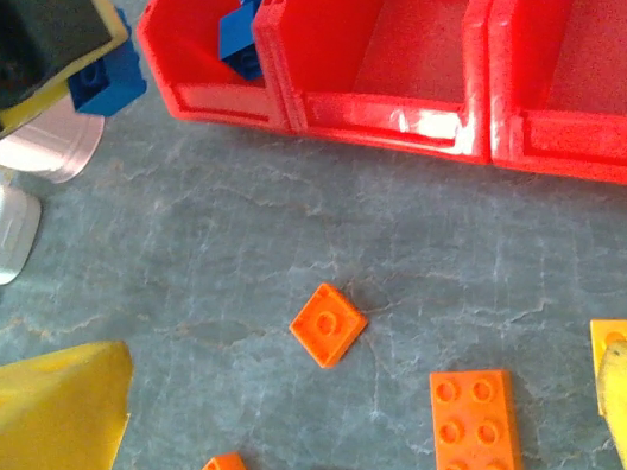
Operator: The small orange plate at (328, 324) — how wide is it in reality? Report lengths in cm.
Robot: 3.4 centimeters
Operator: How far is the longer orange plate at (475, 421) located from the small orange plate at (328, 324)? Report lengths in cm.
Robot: 9.1 centimeters
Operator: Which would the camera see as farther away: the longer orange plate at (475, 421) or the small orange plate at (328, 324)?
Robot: the small orange plate
